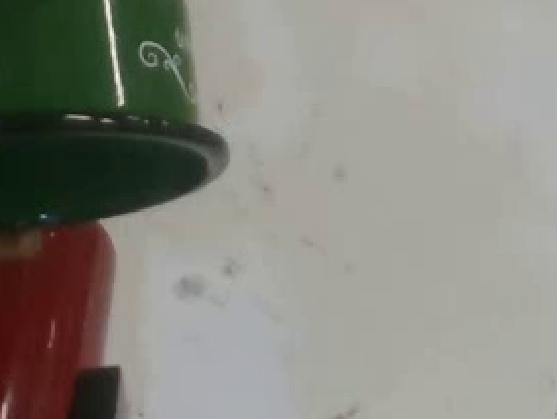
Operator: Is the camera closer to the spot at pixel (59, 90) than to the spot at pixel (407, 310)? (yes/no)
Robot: Yes.
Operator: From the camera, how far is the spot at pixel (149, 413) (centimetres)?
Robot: 47.5
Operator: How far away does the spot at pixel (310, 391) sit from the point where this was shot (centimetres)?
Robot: 50.1
